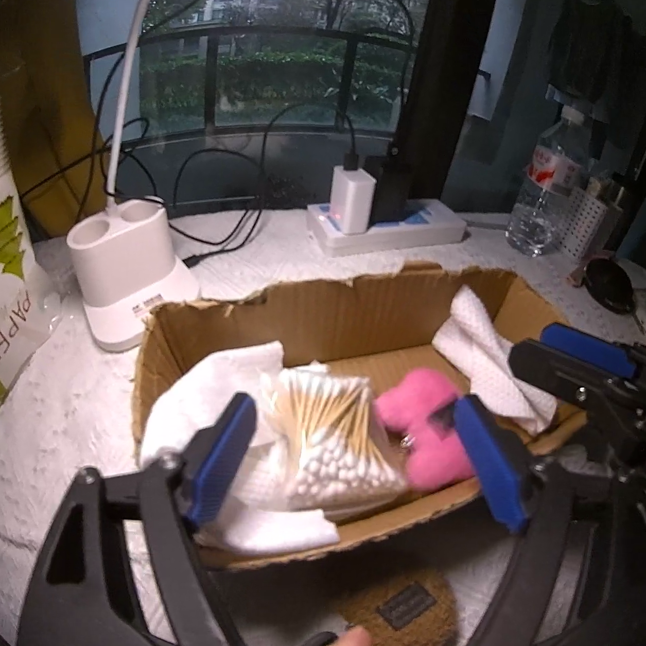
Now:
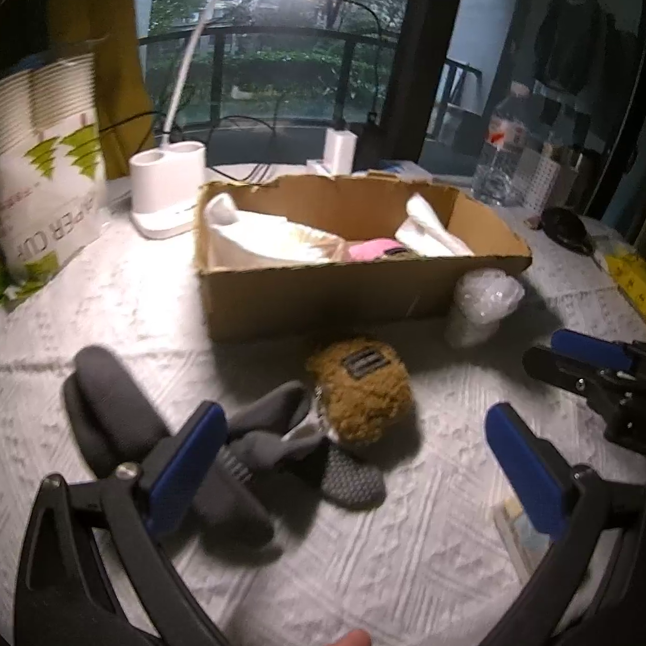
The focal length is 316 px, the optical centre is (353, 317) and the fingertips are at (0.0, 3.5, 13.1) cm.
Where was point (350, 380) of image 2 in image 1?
[389, 630]
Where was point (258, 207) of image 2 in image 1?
[238, 334]
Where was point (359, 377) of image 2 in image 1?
[399, 627]
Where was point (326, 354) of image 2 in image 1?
[357, 602]
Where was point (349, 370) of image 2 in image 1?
[386, 618]
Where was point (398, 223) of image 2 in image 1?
[437, 324]
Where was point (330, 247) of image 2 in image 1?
[350, 413]
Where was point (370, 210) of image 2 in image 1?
[401, 315]
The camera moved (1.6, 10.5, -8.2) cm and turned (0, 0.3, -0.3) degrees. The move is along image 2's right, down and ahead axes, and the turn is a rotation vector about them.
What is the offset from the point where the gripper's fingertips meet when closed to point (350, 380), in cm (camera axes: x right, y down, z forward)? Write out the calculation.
Same point in image 1: (389, 630)
Lens distortion: too large to triangulate
Estimated depth ≈ 16.7 cm
Right of the camera = (x − centre x) × depth ÷ focal length = (350 − 353) × 16.7 ÷ 316 = -0.2 cm
Down from the camera = (y − centre y) × depth ÷ focal length = (380 − 317) × 16.7 ÷ 316 = 3.3 cm
Offset = (right, down, depth) − fingertips = (-0.2, 3.3, 16.7) − (0.0, 3.5, 13.1) = (-0.2, -0.2, 3.6) cm
Between the fingers? no
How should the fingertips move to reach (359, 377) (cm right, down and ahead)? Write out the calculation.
Same point in image 1: (399, 627)
Lens distortion: too large to triangulate
Estimated depth ≈ 16.8 cm
Right of the camera = (x − centre x) × depth ÷ focal length = (359 − 353) × 16.8 ÷ 316 = 0.3 cm
Down from the camera = (y − centre y) × depth ÷ focal length = (377 − 317) × 16.8 ÷ 316 = 3.2 cm
Offset = (right, down, depth) − fingertips = (0.3, 3.2, 16.8) − (0.0, 3.5, 13.1) = (0.3, -0.3, 3.7) cm
Between the fingers? no
